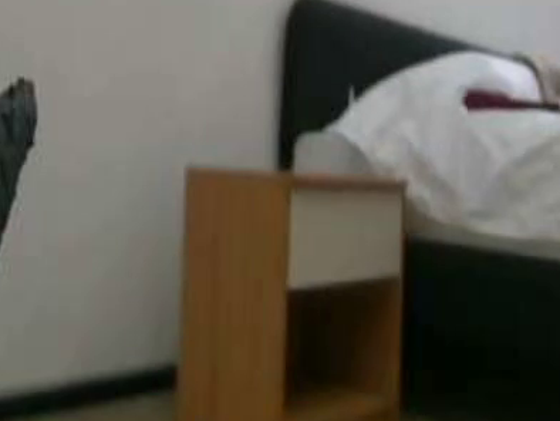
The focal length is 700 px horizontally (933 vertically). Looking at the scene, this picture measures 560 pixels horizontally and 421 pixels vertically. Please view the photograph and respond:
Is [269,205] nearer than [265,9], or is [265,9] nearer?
[269,205]

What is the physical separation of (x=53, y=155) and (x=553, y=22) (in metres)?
2.216

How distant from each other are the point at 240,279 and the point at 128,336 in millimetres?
427

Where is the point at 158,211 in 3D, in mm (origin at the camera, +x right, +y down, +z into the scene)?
(-295, -3, 1678)

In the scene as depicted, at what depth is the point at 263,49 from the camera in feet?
6.077

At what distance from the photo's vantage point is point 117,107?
157.5 centimetres

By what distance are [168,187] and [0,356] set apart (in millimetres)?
476

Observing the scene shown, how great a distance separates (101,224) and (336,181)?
1.859ft

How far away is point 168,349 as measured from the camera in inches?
68.27

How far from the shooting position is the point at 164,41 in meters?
1.647

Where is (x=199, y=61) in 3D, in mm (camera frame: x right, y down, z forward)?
(-203, -284, 1719)

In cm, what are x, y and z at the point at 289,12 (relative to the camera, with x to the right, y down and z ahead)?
(2.5, -42.0, 190.4)

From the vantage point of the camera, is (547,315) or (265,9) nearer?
(547,315)

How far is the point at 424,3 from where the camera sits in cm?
229.4

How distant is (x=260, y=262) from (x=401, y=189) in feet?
1.247

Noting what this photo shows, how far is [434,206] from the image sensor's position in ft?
5.061

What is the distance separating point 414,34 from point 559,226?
0.939m

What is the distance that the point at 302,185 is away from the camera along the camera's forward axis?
129.2 cm

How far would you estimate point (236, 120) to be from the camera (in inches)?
71.43

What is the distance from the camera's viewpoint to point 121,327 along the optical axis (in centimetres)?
163.8
